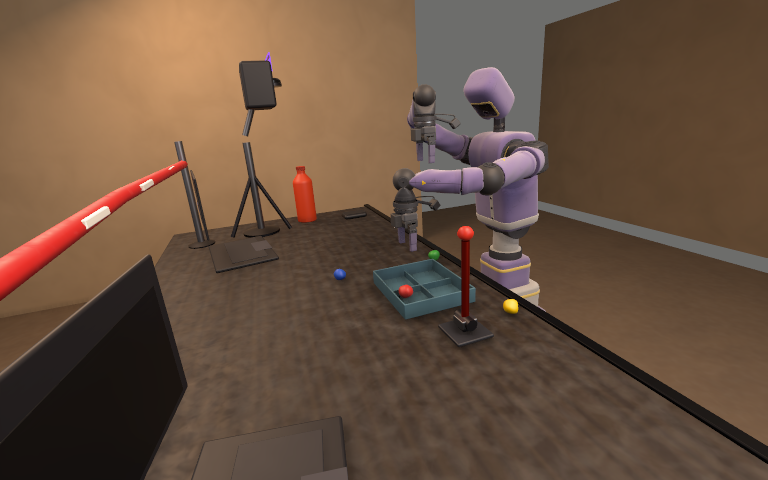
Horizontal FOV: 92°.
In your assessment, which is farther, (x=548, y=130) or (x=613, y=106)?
(x=548, y=130)

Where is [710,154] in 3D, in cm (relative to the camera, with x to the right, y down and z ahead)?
(280.1, -73.4, 318.6)

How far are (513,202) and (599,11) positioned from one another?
3951 millimetres

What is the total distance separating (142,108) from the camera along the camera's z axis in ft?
9.120

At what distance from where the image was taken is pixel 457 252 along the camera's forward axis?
351.0 centimetres

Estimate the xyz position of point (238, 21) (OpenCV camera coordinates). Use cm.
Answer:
(-111.3, -167.1, 284.0)

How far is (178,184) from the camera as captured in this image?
9.846 ft

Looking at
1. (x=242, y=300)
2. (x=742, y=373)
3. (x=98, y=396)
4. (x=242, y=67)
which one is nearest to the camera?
(x=98, y=396)

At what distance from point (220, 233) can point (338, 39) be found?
2081 mm

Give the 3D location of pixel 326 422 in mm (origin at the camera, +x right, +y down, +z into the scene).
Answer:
(-102, 325, 662)

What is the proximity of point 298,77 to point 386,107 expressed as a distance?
81.5 centimetres

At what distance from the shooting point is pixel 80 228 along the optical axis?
58.2cm

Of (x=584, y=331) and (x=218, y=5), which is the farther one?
(x=218, y=5)

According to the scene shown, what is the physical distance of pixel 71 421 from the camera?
33.6 cm

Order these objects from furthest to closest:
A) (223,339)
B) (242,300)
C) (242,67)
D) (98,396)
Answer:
(242,67) → (242,300) → (223,339) → (98,396)

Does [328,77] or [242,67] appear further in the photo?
[328,77]

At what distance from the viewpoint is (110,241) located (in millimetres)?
2945

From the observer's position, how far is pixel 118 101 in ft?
8.917

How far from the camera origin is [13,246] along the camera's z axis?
2.737 m

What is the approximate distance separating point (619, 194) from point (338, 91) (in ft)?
10.388

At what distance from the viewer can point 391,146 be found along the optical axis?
3539 millimetres

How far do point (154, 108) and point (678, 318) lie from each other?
3.839m

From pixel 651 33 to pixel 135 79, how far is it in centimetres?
444.1
